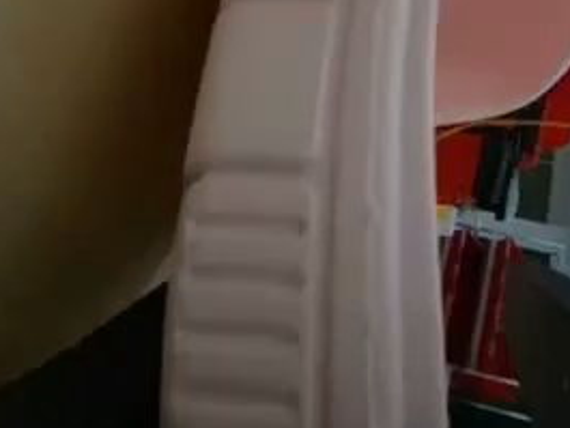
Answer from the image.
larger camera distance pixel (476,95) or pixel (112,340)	Pixel (476,95).
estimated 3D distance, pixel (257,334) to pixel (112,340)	2.0 cm.
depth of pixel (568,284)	9.2 cm.
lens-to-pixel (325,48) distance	6.9 cm.
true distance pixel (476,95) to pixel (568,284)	8.8 cm.
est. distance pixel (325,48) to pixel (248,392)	3.4 cm.
